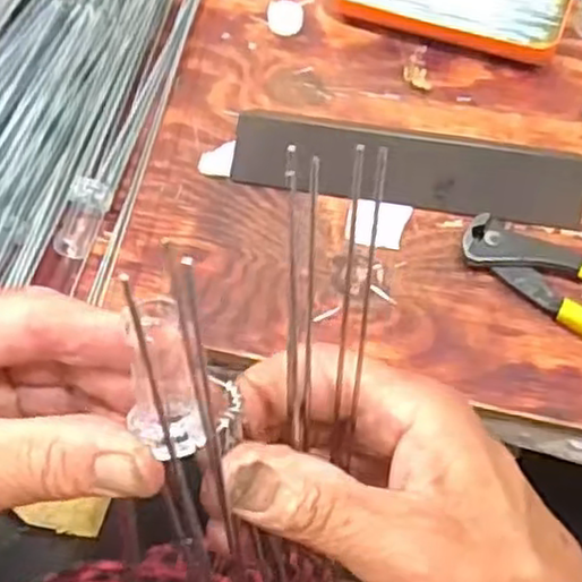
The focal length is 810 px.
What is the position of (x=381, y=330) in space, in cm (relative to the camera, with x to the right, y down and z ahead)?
(4.6, 2.0, 41.5)

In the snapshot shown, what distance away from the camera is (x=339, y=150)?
1.495ft

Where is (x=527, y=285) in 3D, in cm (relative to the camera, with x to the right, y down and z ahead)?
(12.3, -0.3, 42.0)

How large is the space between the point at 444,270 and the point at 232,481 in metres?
0.237

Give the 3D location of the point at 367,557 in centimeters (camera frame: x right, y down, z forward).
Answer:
(2.1, 7.4, 22.6)

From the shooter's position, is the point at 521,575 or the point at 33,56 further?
the point at 33,56

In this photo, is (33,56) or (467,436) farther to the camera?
(33,56)

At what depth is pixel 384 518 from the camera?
0.224m

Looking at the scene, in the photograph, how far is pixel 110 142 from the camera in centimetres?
46.9

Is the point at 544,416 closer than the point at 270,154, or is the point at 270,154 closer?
the point at 544,416

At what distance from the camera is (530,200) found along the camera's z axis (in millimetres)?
443

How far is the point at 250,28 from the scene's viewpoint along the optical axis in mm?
525

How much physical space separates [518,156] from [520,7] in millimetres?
132

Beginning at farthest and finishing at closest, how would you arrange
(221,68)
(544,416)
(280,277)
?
(221,68)
(280,277)
(544,416)

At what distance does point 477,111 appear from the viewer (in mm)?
485

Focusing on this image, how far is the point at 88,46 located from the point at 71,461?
0.329 metres

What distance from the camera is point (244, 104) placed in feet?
1.628

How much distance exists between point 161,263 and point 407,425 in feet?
0.766

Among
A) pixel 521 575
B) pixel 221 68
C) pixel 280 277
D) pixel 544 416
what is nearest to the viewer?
pixel 521 575

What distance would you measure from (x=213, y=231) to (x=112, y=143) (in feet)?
0.262

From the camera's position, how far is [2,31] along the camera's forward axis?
487mm

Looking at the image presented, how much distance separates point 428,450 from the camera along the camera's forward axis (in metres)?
0.239

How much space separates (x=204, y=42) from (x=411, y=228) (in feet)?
0.615
